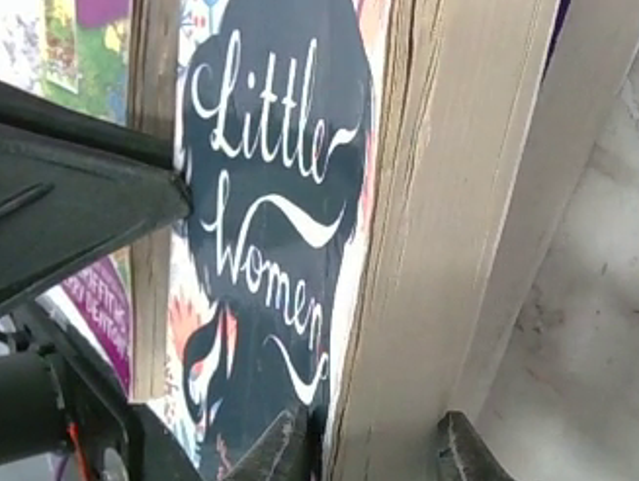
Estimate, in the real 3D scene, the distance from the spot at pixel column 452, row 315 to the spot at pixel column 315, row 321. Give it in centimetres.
3.2

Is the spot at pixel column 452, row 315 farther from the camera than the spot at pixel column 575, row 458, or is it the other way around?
spot at pixel column 575, row 458

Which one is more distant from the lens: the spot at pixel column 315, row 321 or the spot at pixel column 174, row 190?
spot at pixel column 174, row 190

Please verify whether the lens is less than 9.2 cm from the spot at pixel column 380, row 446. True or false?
False.

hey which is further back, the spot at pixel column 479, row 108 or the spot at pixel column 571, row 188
spot at pixel column 571, row 188

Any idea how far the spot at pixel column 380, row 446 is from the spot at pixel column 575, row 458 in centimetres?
6.0

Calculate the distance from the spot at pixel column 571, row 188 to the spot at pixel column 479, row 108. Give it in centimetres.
5.0

